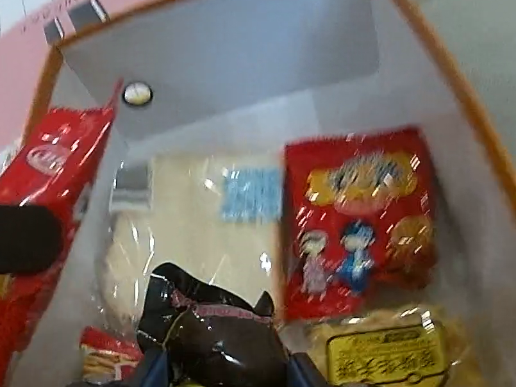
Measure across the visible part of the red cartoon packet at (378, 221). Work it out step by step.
True size: about 7.8 cm
Edge pixels: (287, 225), (432, 220)
Size in the image = sqrt((432 - 287)^2 + (225 - 220)^2) = 145 px
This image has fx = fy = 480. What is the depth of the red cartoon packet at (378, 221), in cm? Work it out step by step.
Depth = focal length * true size / size in the image = 480 * 7.8 / 145 = 25.8 cm
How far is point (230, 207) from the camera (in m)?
0.276
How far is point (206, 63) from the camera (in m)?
0.313
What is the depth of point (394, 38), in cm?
24.6
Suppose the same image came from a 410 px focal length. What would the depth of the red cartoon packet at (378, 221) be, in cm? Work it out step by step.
Depth = focal length * true size / size in the image = 410 * 7.8 / 145 = 22.1 cm
